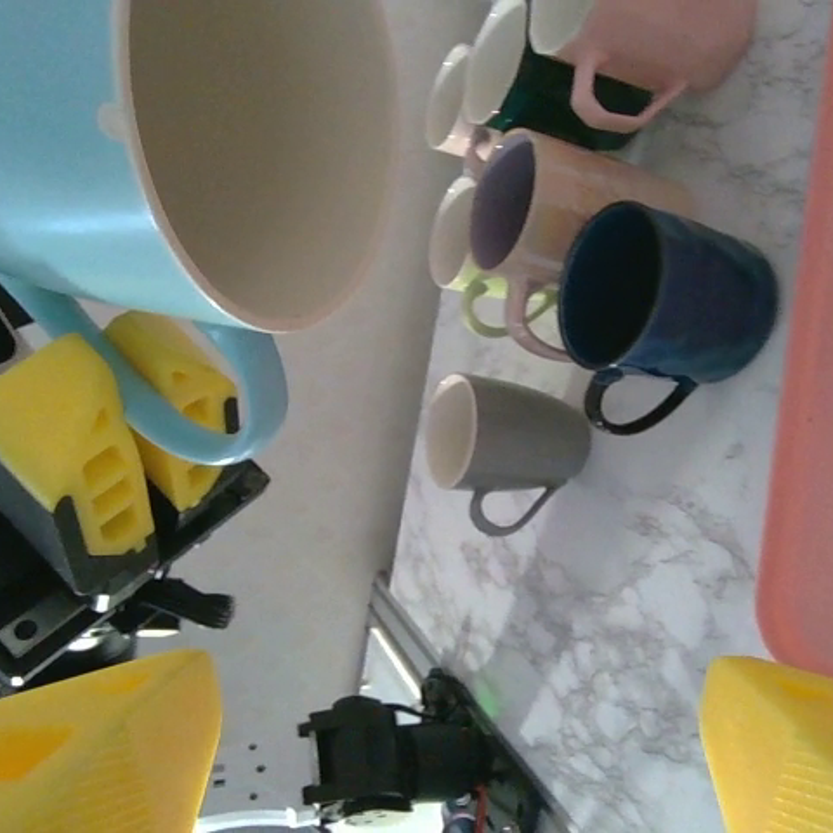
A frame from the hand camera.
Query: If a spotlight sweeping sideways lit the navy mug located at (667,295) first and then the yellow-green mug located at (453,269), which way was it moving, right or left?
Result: left
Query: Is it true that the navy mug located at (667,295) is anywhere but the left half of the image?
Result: yes
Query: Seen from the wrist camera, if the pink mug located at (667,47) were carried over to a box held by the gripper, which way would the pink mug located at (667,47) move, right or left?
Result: left
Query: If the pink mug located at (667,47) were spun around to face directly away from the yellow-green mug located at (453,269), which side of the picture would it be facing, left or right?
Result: right
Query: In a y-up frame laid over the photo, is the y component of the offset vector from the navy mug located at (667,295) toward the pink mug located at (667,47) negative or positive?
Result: positive
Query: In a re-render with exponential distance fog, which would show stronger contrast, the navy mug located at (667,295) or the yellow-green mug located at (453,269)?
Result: the navy mug
